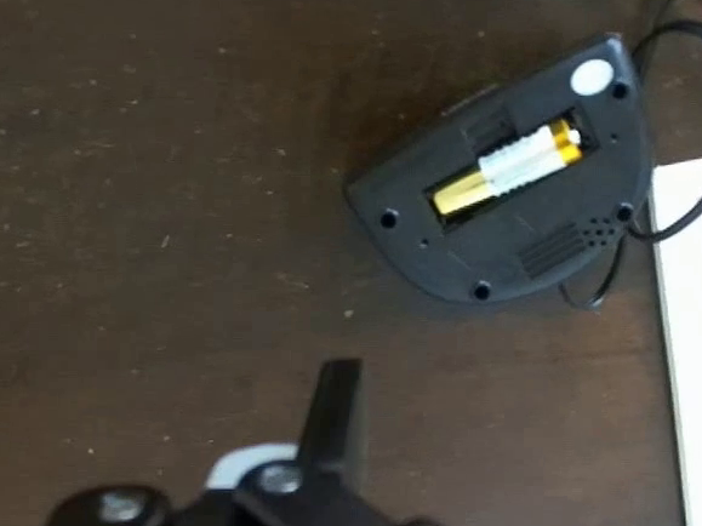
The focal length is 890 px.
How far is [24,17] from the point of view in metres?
0.309

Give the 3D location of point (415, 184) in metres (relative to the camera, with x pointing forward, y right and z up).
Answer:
(0.281, 0.021, 0.025)

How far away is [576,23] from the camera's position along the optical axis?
31.0cm

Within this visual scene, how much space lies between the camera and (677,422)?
0.342 metres

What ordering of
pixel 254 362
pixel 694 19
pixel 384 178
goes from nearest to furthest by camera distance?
pixel 384 178 < pixel 694 19 < pixel 254 362

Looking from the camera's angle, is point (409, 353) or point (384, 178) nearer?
point (384, 178)

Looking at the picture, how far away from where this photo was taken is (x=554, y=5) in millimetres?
309

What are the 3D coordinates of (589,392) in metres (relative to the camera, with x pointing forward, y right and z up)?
(0.343, 0.094, -0.051)

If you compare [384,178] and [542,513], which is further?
[542,513]

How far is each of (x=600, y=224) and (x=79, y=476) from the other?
21.7cm

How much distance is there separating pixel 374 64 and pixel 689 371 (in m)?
0.168

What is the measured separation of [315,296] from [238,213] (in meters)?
0.041

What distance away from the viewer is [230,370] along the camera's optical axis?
1.113 feet

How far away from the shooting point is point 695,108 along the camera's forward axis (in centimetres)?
31.7

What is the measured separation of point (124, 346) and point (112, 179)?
0.062 meters

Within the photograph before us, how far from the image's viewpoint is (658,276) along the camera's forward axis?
0.331 m

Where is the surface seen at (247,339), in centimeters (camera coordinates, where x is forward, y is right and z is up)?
(33.6, -3.8, -2.9)

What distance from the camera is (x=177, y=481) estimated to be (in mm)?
350

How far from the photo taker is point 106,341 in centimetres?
33.6

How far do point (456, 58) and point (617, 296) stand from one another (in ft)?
0.357

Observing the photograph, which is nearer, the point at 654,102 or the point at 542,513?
the point at 654,102

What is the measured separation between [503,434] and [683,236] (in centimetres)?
10.3

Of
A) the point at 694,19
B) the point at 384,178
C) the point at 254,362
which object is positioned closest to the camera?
the point at 384,178
